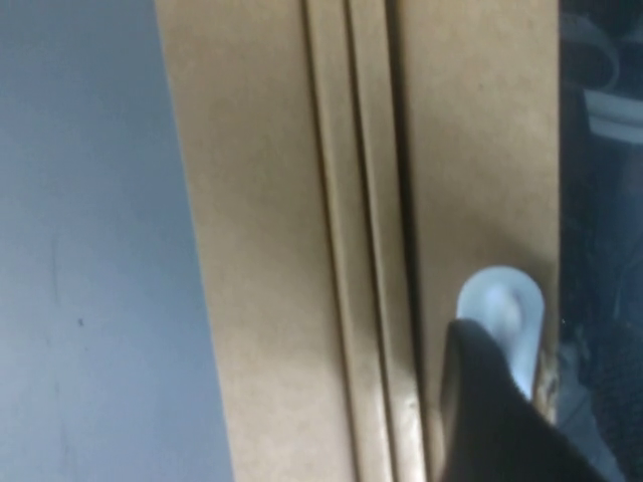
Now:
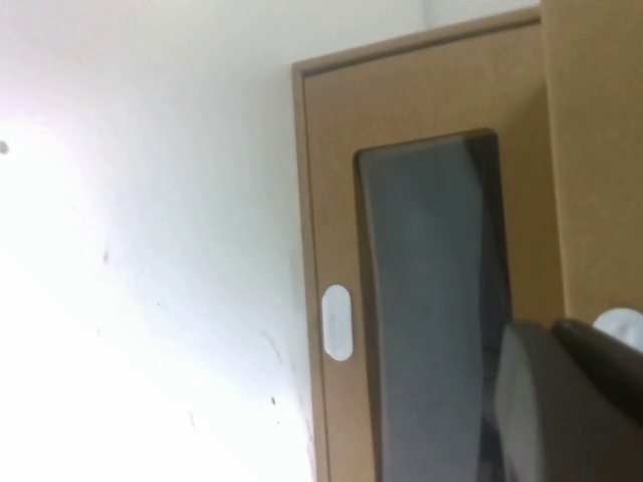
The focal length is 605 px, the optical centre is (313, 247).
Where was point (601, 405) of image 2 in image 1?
on the gripper
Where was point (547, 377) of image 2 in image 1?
on the gripper
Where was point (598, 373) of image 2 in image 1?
on the gripper
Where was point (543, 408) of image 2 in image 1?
on the gripper
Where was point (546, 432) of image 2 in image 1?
on the gripper
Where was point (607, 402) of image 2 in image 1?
on the gripper
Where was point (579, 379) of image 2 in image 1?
on the gripper
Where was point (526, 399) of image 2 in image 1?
on the gripper
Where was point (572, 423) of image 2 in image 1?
on the gripper
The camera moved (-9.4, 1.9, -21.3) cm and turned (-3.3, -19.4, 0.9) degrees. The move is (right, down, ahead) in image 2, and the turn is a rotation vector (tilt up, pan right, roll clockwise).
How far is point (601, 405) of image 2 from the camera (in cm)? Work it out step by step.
In image 1: it moves with the camera, so can't triangulate
Depth ≈ 7.8 cm
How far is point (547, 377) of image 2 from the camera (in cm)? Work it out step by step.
In image 1: it moves with the camera, so can't triangulate
Depth ≈ 8.7 cm
